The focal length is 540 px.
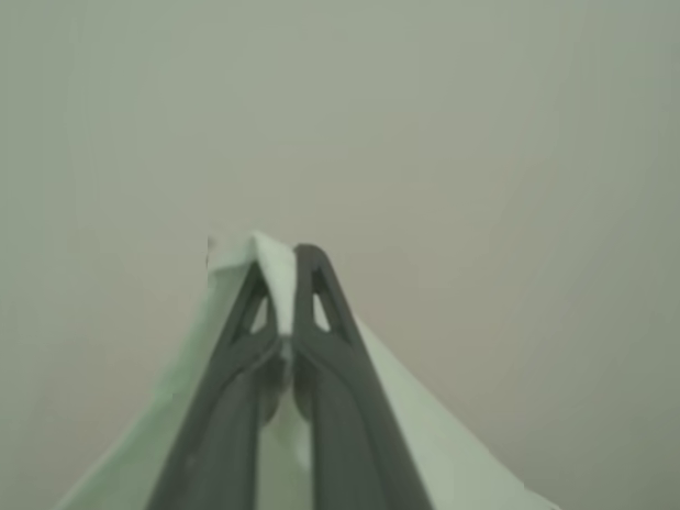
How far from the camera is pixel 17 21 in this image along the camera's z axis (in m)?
0.30

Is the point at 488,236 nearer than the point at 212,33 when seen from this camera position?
No

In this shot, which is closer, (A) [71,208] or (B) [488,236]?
(A) [71,208]

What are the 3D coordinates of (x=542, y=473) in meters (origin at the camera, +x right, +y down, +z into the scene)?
(0.211, 0.229, 0.578)

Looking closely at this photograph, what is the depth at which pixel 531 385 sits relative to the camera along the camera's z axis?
546 millimetres

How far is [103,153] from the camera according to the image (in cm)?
33.5

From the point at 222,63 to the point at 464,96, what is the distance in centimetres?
20.1

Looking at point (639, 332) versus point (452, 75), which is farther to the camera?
point (639, 332)

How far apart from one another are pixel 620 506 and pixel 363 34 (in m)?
0.60

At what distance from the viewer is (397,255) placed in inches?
17.68

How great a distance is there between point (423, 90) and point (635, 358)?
1.283ft

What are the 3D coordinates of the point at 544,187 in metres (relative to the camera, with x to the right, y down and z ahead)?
(0.184, -0.061, 0.500)

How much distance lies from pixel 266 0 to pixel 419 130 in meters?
0.15

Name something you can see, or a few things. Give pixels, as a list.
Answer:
- garment (431, 447)

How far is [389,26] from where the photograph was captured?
404 mm

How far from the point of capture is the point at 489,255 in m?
0.49

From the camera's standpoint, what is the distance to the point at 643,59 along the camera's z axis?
513 mm

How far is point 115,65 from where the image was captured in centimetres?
32.9
